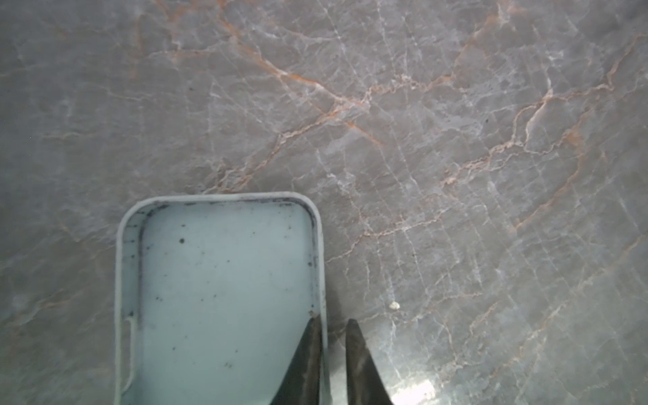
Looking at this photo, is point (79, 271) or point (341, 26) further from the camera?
point (341, 26)

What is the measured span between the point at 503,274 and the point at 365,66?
0.12 meters

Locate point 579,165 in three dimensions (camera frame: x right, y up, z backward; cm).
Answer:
(14.7, 1.9, -13.4)

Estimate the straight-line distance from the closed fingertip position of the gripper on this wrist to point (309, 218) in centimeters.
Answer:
4.4

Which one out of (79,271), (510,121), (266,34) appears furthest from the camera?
(510,121)

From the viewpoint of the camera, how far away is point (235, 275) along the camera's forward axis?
93 millimetres

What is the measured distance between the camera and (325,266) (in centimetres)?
10.3

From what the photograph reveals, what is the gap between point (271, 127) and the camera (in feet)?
0.34

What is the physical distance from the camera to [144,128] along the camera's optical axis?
9.4 centimetres

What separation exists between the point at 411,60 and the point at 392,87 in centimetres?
1.8

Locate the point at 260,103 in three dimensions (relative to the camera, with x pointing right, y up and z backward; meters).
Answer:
(-0.033, 0.041, -0.104)

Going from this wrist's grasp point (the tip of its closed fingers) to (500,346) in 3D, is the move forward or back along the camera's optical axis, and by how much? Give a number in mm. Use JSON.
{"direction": "forward", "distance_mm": 22}

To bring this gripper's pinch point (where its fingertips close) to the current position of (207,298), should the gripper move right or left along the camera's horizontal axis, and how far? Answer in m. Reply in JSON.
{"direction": "left", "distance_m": 0.049}

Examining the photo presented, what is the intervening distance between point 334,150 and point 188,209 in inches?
2.65

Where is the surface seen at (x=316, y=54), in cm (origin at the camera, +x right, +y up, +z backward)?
(-0.8, 6.6, -11.0)

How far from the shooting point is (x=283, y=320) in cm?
9.5

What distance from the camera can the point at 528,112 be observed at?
130mm

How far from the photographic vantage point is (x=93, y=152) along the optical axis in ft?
0.30

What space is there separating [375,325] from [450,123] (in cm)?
10.3

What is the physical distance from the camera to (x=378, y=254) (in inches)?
4.25

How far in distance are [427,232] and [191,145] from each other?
0.12 meters

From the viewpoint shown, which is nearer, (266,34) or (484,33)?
(266,34)

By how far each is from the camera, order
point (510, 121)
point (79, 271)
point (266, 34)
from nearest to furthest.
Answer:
point (79, 271)
point (266, 34)
point (510, 121)

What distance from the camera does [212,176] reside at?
0.319 ft

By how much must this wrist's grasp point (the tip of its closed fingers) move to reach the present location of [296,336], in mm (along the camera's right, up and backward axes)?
(-14, -3, -2)

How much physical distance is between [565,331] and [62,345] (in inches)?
9.07

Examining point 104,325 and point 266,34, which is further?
point 266,34
